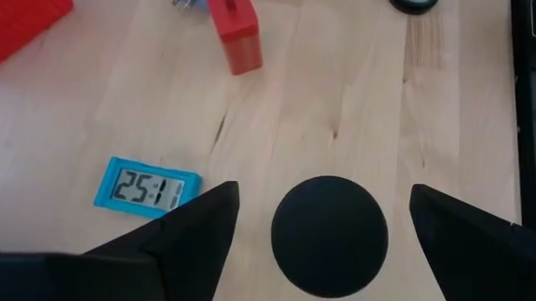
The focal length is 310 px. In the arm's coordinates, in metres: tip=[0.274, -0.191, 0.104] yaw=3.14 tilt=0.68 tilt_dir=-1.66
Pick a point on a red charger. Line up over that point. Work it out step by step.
Red charger: at (234, 22)
Going straight down, the gripper lands at: (319, 199)
Error right in the picture ≈ -0.046 m
Error up in the picture ≈ 0.121 m
Picture right, in the arm's axes = (cos(yaw), sin(yaw)) = (cos(3.14), sin(3.14)) = (-1.000, 0.002)
Picture up, in the arm's axes = (-sin(yaw), cos(yaw)) = (-0.002, -1.000)
Move = error right × picture right + error up × picture up = -0.046 × (-1.000, 0.002) + 0.121 × (-0.002, -1.000) = (0.046, -0.121) m
Target = tip + move = (0.274, -0.191) + (0.046, -0.121) = (0.320, -0.312) m
Length of the move = √(0.046² + (-0.121)²) = 0.129 m
Already lined up (within 0.02 m)? 0.129 ≥ 0.02, so no
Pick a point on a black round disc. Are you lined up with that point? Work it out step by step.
Black round disc: at (330, 236)
Going straight down, the gripper lands at: (319, 199)
Error right in the picture ≈ 0.004 m
Error up in the picture ≈ -0.014 m
Picture right, in the arm's axes = (cos(yaw), sin(yaw)) = (cos(3.14), sin(3.14)) = (-1.000, 0.002)
Picture up, in the arm's axes = (-sin(yaw), cos(yaw)) = (-0.002, -1.000)
Move = error right × picture right + error up × picture up = 0.004 × (-1.000, 0.002) + (-0.014) × (-0.002, -1.000) = (-0.004, 0.014) m
Target = tip + move = (0.274, -0.191) + (-0.004, 0.014) = (0.270, -0.177) m
Length of the move = √((-0.004)² + 0.014²) = 0.015 m
Lined up (within 0.02 m)? 0.015 < 0.02, so yes
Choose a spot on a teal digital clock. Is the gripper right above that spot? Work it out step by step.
Teal digital clock: at (145, 187)
Going straight down, the gripper lands at: (319, 199)
Error right in the picture ≈ -0.107 m
Error up in the picture ≈ 0.022 m
Picture right, in the arm's axes = (cos(yaw), sin(yaw)) = (cos(3.14), sin(3.14)) = (-1.000, 0.002)
Picture up, in the arm's axes = (-sin(yaw), cos(yaw)) = (-0.002, -1.000)
Move = error right × picture right + error up × picture up = -0.107 × (-1.000, 0.002) + 0.022 × (-0.002, -1.000) = (0.107, -0.022) m
Target = tip + move = (0.274, -0.191) + (0.107, -0.022) = (0.381, -0.213) m
Length of the move = √(0.107² + (-0.022)²) = 0.109 m
Lined up (within 0.02 m)? 0.109 ≥ 0.02, so no
